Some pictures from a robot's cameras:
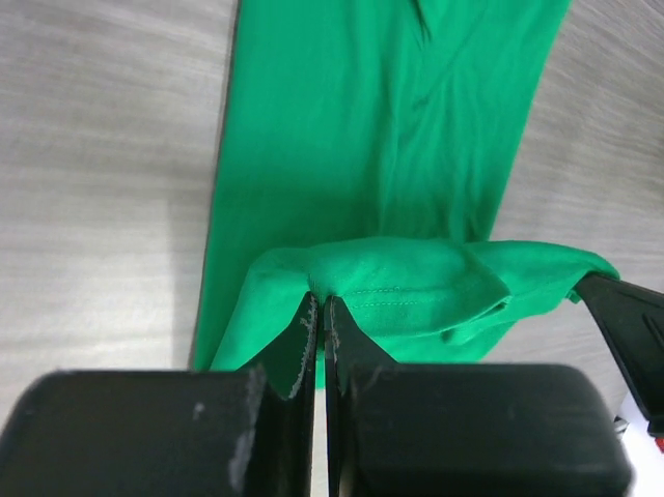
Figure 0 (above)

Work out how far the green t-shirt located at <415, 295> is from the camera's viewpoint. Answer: Roughly 18.4 cm from the viewpoint.
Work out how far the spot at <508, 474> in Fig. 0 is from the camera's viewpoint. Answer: 2.9 cm.
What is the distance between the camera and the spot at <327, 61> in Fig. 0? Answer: It's roughly 20.8 cm from the lens.
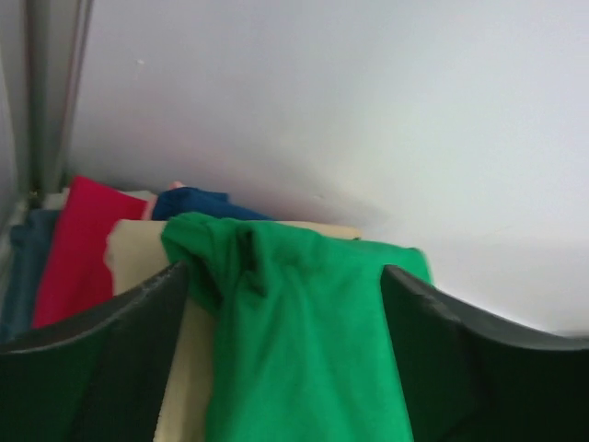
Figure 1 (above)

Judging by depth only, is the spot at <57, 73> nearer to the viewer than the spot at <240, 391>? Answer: no
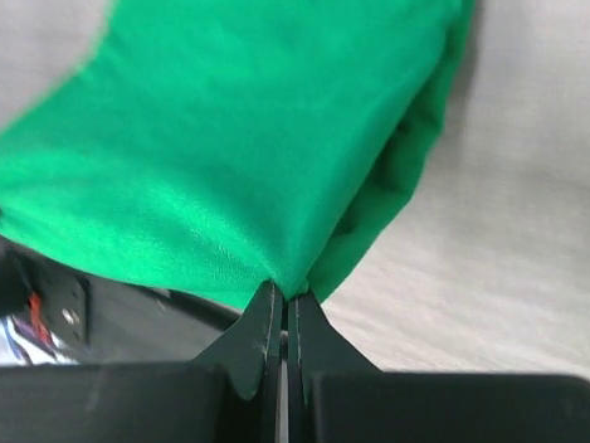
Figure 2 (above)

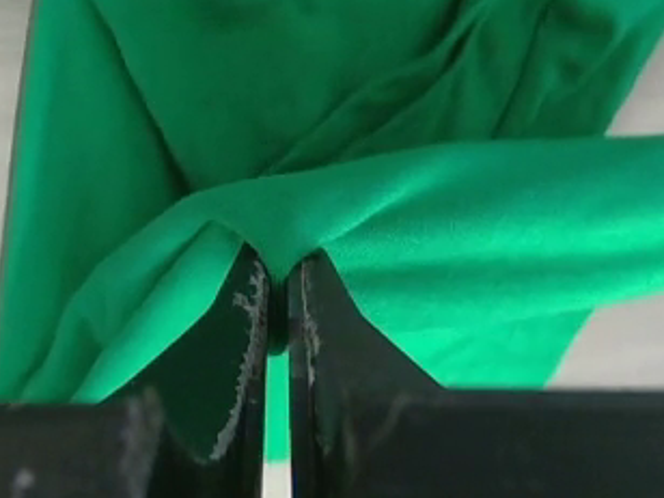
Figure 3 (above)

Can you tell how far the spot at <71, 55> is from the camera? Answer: Roughly 20.8 cm from the viewpoint.
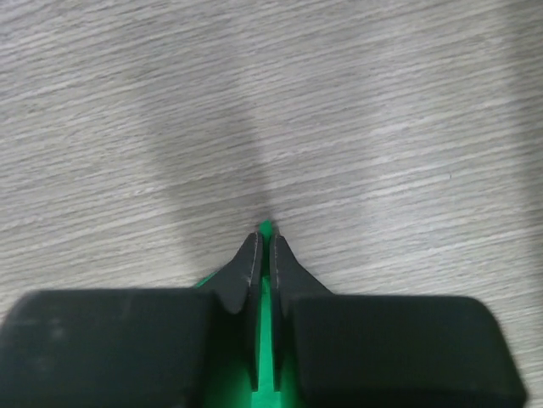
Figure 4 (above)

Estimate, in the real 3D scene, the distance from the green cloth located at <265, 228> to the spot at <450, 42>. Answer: 10.7 cm
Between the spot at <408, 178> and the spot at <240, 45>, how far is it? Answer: About 9.0 cm.
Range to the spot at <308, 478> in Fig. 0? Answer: I'd say 7.1 cm.
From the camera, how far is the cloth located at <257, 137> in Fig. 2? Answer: It's about 22.4 cm away.
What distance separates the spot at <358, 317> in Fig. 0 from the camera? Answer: About 16.9 cm.
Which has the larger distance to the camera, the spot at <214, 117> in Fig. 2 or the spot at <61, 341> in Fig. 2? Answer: The spot at <61, 341> in Fig. 2 is deeper.
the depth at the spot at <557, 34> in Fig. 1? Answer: Close to 15.5 cm.
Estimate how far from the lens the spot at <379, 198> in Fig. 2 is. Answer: Somewhere near 23.0 cm.
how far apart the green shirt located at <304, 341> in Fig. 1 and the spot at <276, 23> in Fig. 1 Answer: Estimated: 14.5 cm.
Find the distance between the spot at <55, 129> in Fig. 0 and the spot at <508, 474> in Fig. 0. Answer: About 19.6 cm.
